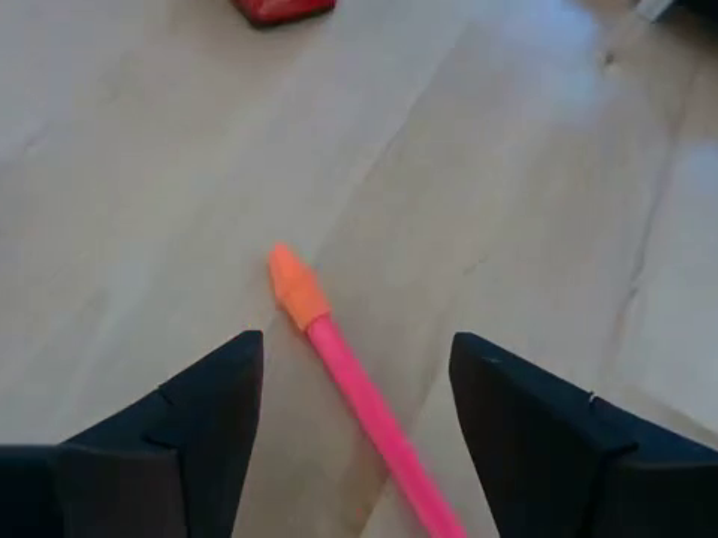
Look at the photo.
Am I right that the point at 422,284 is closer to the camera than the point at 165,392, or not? Nope.
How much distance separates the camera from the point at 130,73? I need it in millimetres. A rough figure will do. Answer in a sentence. The point at 130,73 lies at roughly 156 millimeters from the camera.
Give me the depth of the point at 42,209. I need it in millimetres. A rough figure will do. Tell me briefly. The depth of the point at 42,209 is 132 millimeters.
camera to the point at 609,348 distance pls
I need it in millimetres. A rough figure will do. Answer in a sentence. The distance between the lens and the point at 609,348 is 157 millimeters.
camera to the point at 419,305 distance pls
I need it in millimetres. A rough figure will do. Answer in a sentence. The point at 419,305 appears at a camera distance of 148 millimeters.
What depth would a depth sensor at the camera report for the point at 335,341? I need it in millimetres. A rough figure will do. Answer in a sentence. The camera's distance to the point at 335,341 comes out to 135 millimeters.
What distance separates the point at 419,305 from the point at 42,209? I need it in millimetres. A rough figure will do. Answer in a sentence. The point at 419,305 and the point at 42,209 are 114 millimeters apart.
